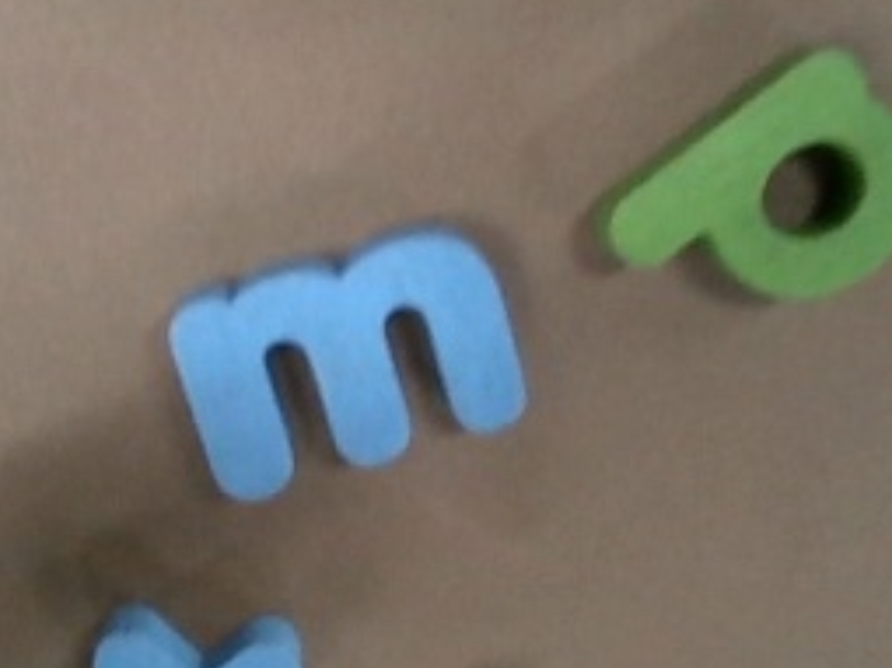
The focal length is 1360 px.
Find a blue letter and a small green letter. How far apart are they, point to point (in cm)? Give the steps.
Blue letter: at (330, 309), depth ≈ 14.8 cm
Small green letter: at (809, 113), depth ≈ 14.5 cm
Gap across the image ≈ 5.6 cm
Depth gap = 14.8 − 14.5 = 0.3 cm
Straight-line distance = √(gap across the image² + depth gap²) = √(5.6² + 0.3²) = 5.6 cm
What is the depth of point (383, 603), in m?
0.16
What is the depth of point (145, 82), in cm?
15.0
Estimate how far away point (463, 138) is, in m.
0.15
